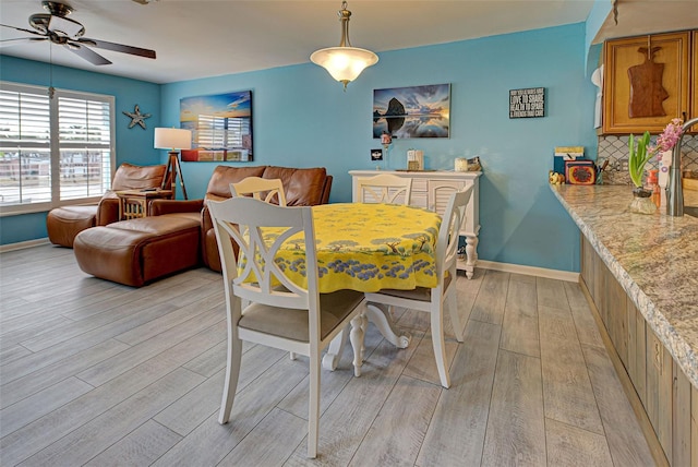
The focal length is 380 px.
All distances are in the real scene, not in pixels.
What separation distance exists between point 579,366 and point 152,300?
296cm

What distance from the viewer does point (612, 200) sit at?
221 centimetres

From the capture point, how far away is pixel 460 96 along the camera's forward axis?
3.79m

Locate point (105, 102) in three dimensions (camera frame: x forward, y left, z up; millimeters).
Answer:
(5406, 3476, 1874)

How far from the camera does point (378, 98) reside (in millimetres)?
4164

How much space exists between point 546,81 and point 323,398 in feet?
10.9

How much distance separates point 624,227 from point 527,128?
2.43m

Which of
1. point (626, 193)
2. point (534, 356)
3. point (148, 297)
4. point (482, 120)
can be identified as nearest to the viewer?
point (534, 356)

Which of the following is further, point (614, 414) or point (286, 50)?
point (286, 50)

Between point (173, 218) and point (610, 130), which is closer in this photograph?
point (610, 130)

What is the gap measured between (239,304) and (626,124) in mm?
3025

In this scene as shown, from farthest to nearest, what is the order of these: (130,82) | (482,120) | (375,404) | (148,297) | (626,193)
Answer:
(130,82)
(482,120)
(148,297)
(626,193)
(375,404)

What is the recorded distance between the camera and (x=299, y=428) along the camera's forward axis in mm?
1590

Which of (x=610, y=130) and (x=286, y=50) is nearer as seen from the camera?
(x=610, y=130)

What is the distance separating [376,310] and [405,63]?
2918 mm

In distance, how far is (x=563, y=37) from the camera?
11.0 ft

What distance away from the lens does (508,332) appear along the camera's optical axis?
245 cm

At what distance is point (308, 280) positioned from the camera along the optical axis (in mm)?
1366

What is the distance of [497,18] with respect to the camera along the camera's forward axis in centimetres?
317

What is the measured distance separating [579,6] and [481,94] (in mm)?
996

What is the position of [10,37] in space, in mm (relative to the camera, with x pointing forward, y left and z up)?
(3838, 3428, 1982)

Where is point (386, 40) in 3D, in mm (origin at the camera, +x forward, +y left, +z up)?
(3738, -371, 1898)

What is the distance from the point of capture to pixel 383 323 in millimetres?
2182
